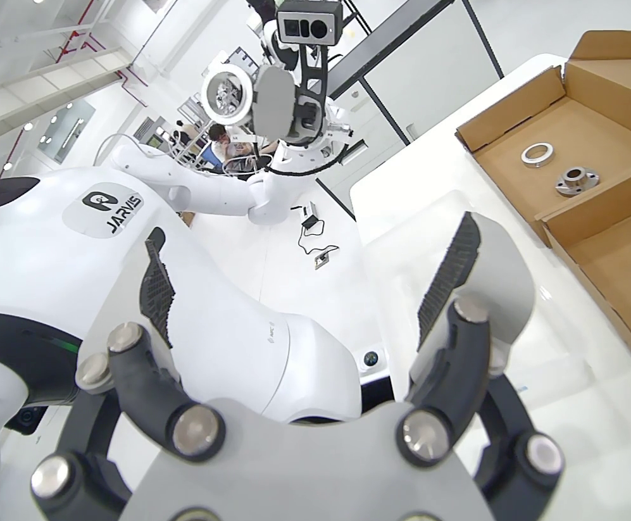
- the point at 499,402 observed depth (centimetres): 7.5
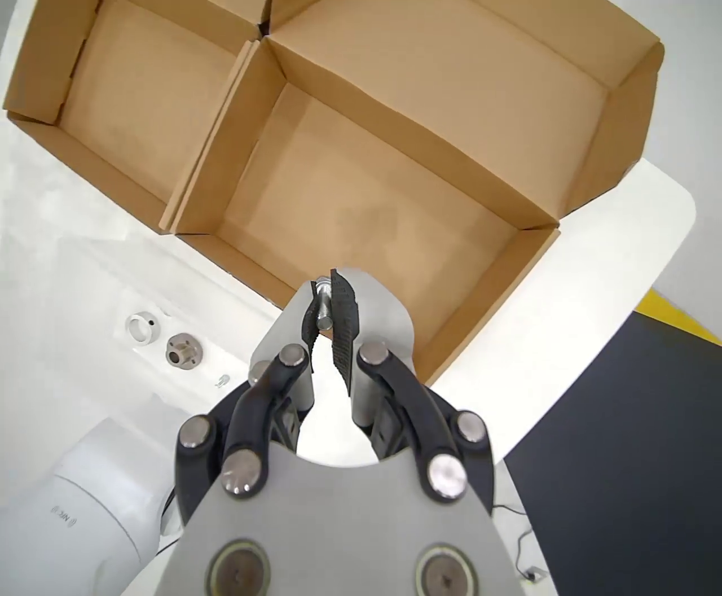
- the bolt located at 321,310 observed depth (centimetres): 12.4
